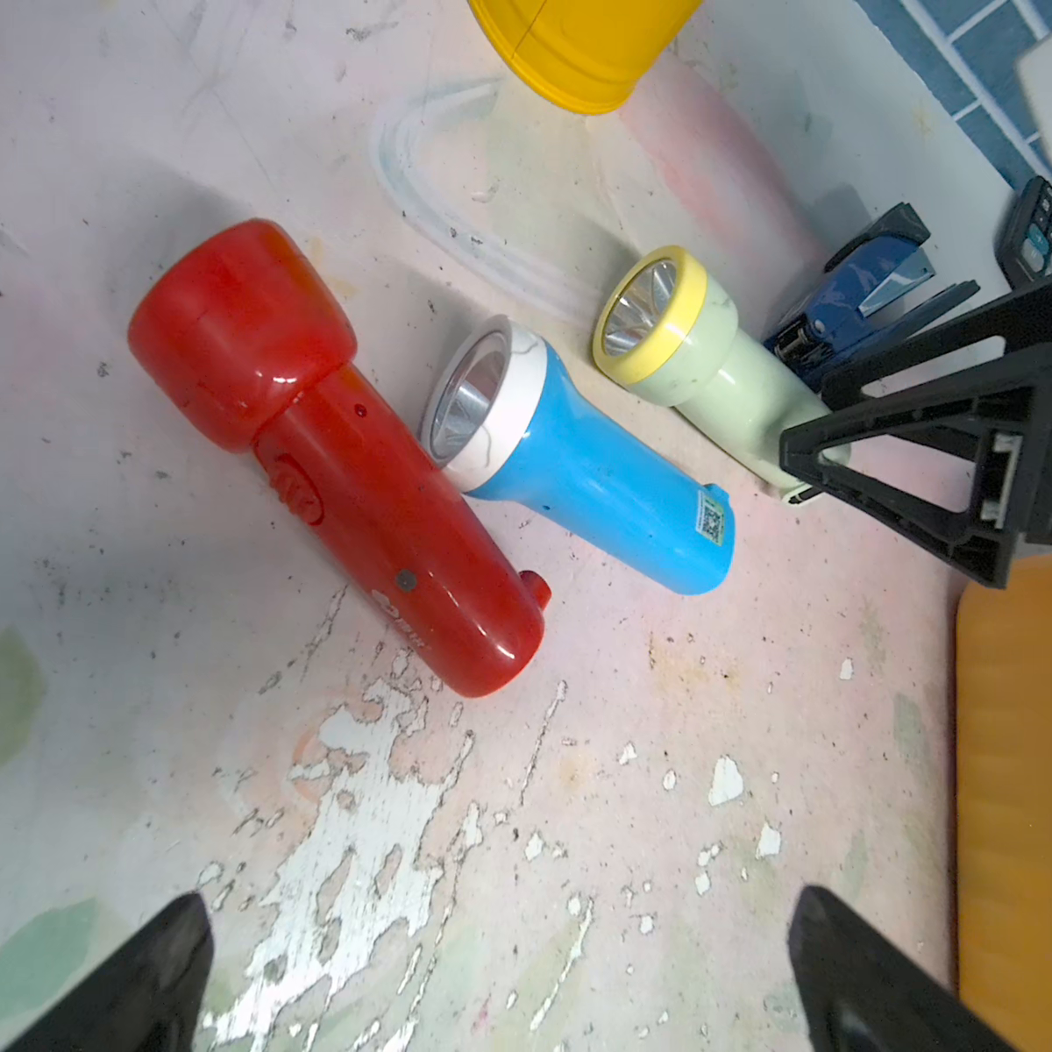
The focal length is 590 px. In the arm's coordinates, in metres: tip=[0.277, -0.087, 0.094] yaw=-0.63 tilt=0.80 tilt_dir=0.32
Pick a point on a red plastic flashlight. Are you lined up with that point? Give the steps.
Red plastic flashlight: at (333, 475)
Where the gripper would land if it went straight down: (344, 795)
Offset right in the image ≈ -0.016 m
Offset up in the image ≈ 0.076 m
Image right, in the arm's axes = (cos(yaw), sin(yaw)) = (cos(-0.63), sin(-0.63)) = (0.808, -0.589)
Image up, in the arm's axes = (-sin(yaw), cos(yaw)) = (0.589, 0.808)
Move = offset right * image right + offset up * image up = -0.016 * (0.808, -0.589) + 0.076 * (0.589, 0.808) = (0.032, 0.071) m
Goal = tip + move = (0.277, -0.087) + (0.032, 0.071) = (0.309, -0.016) m
Length of the move = sqrt(0.032^2 + 0.071^2) = 0.078 m
Lined up (within 0.02 m)? 0.078 >= 0.02, so no
